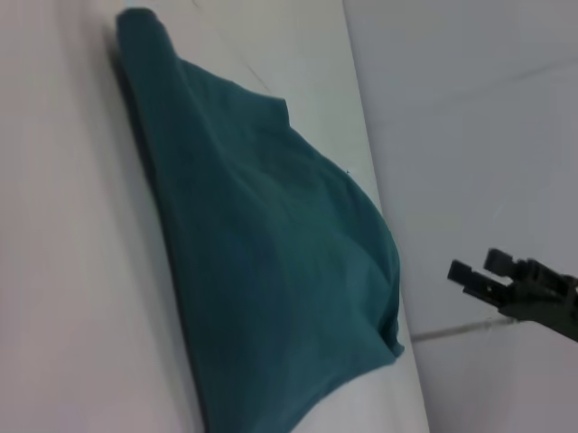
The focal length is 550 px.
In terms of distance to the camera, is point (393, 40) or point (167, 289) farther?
point (393, 40)

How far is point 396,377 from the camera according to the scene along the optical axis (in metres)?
0.682

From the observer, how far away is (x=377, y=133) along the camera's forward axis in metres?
0.938

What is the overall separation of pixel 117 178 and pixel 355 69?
0.788 m

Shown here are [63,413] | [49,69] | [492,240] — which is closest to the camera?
[63,413]

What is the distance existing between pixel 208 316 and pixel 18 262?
0.105 m

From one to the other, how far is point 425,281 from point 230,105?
1.766 feet

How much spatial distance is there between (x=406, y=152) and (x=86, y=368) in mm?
767

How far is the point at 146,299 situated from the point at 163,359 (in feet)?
0.098

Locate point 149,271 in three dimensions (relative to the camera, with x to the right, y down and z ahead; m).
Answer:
(-0.065, 0.025, 0.269)

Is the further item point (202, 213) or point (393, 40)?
point (393, 40)

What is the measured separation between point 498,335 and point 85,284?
69.3 centimetres

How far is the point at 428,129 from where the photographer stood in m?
0.901

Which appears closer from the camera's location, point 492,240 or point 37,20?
point 37,20

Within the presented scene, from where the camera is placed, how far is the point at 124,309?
245 mm

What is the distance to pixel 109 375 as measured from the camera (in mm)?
226

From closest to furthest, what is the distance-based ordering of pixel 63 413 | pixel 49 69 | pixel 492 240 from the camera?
pixel 63 413, pixel 49 69, pixel 492 240

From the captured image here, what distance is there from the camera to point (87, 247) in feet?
0.767

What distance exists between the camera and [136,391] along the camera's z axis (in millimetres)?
238

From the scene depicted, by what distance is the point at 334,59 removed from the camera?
2.763 feet

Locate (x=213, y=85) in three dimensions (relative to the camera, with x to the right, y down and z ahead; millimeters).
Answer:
(-49, -96, 392)

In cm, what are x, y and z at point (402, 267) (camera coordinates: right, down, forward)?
(18.8, 7.5, 86.9)

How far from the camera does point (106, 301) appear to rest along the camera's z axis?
236 mm
